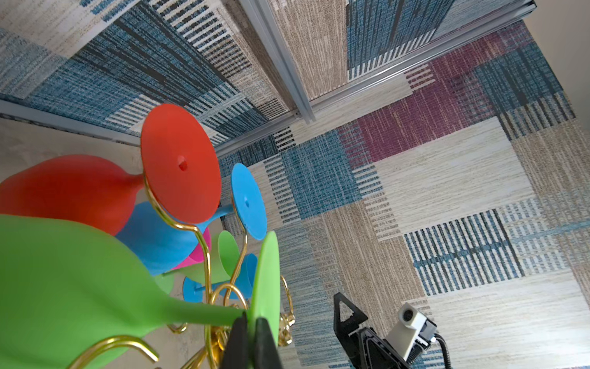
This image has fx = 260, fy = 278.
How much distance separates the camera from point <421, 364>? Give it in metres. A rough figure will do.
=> 0.77 metres
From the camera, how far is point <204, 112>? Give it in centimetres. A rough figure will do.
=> 64 centimetres
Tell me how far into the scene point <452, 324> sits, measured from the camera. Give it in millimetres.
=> 757 millimetres
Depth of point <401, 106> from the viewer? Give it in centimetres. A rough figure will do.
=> 80 centimetres
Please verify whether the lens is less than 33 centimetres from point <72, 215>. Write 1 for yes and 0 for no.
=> 1
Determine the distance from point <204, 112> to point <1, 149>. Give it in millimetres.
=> 401 millimetres
